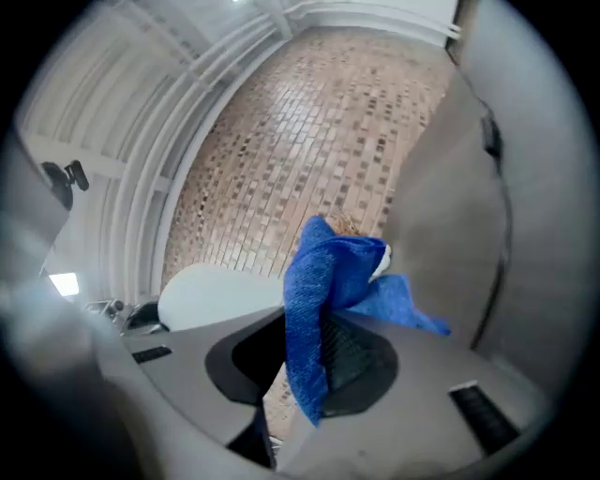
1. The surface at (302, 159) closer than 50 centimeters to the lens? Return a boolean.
false
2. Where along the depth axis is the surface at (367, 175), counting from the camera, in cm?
69.5 centimeters from the camera.
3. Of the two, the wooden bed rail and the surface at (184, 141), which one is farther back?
I can't see the wooden bed rail here.
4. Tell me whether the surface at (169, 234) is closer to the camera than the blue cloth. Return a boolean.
false
